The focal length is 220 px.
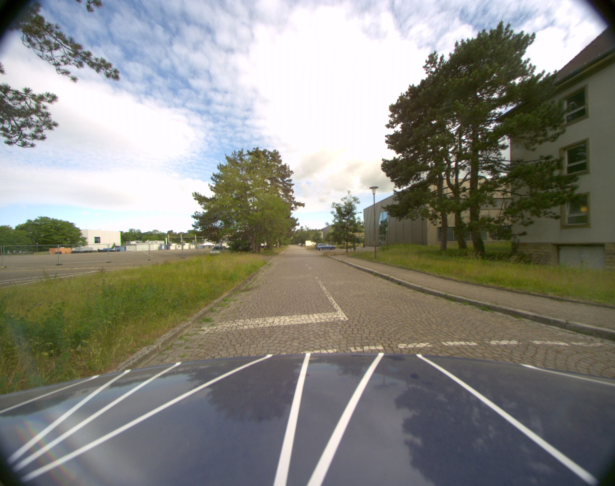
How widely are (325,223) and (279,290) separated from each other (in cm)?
1999

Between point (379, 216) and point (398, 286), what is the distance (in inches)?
1633

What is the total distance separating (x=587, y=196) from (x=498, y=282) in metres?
14.4

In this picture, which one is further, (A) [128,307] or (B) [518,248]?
(B) [518,248]

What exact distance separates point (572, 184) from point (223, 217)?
1255 inches

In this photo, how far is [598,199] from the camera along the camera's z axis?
43.9 feet

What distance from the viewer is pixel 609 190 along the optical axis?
12.9m

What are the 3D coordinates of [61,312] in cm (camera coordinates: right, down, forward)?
(-542, 146, 473)

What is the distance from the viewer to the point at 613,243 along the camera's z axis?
1279 cm

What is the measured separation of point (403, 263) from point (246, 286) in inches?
342

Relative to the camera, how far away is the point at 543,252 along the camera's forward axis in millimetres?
16372

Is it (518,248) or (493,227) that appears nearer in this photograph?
(493,227)

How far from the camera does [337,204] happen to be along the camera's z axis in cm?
2861

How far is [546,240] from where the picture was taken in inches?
639

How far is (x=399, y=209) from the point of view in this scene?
2014 centimetres

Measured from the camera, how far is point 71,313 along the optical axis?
4.66m

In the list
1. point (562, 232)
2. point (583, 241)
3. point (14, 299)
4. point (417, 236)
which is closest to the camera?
point (14, 299)

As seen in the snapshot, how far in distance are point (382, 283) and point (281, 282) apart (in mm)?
4317

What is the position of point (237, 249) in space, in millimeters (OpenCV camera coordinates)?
(-10383, 613, 31653)

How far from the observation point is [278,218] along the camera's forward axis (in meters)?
26.9

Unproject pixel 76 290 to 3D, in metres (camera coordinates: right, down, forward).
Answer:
(-6.79, 1.33, 6.32)

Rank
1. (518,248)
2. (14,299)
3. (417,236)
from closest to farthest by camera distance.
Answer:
(14,299) < (518,248) < (417,236)

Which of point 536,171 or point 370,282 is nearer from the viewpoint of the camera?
point 370,282
